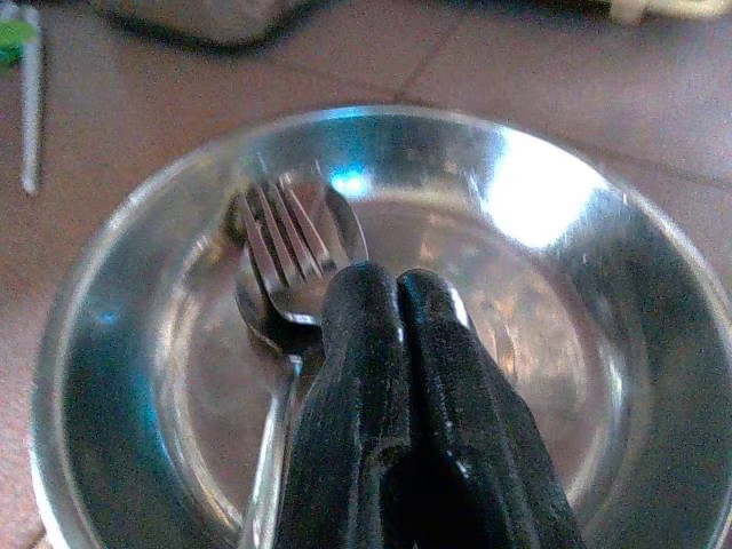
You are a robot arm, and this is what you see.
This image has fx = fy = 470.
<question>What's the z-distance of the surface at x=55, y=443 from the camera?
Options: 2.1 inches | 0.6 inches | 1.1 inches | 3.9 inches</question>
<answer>3.9 inches</answer>
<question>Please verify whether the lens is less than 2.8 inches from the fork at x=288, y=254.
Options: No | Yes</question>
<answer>No</answer>
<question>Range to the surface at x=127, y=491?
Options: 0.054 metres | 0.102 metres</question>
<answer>0.102 metres</answer>
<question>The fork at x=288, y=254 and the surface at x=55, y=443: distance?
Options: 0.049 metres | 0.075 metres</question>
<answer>0.075 metres</answer>
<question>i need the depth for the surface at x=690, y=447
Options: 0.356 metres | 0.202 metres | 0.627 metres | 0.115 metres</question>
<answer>0.115 metres</answer>
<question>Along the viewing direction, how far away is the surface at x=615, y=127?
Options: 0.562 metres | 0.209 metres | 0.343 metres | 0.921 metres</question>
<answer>0.209 metres</answer>
